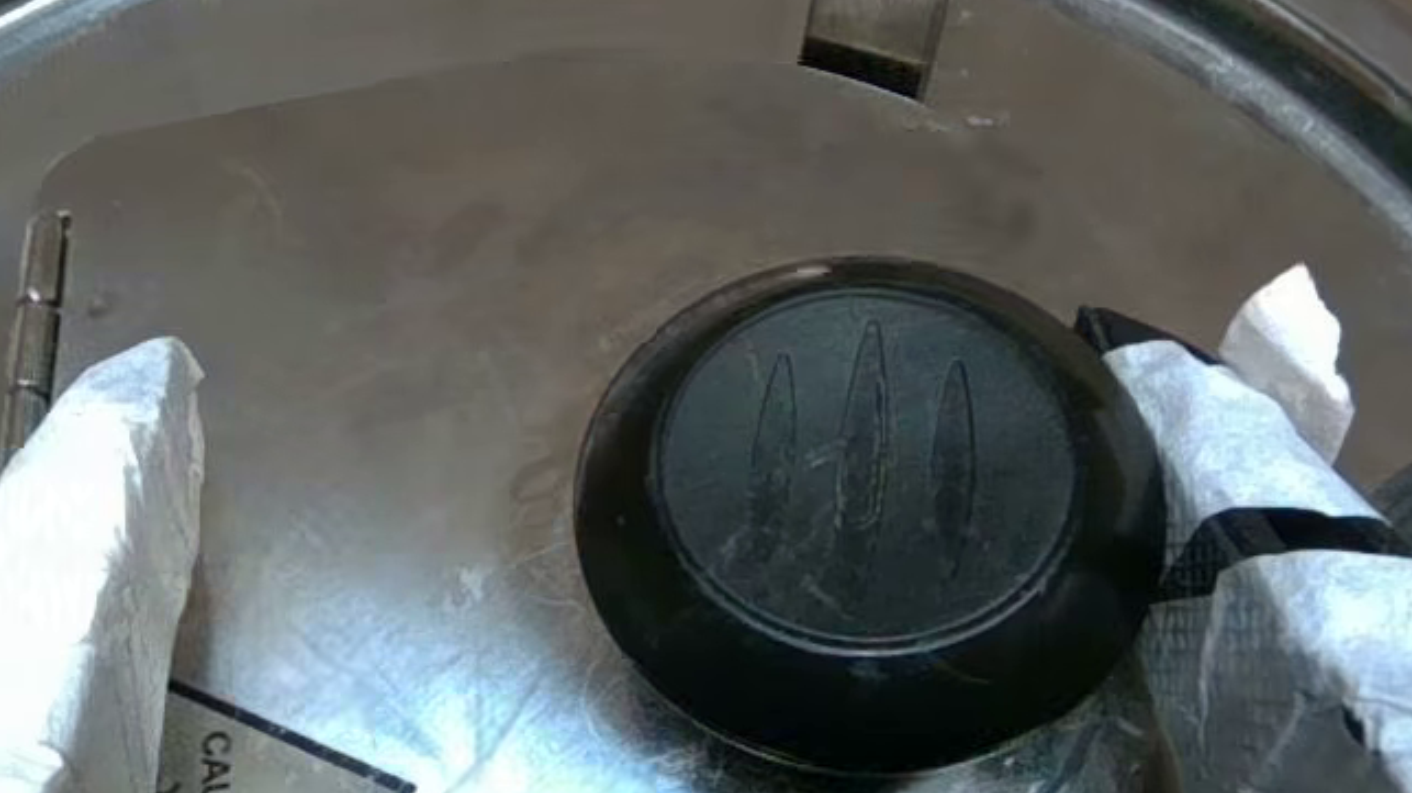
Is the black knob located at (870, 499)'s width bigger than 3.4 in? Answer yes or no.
no
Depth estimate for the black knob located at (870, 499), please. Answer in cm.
9.5 cm
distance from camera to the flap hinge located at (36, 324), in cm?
14.8 cm
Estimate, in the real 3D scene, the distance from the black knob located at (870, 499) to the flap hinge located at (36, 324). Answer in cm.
9.2 cm
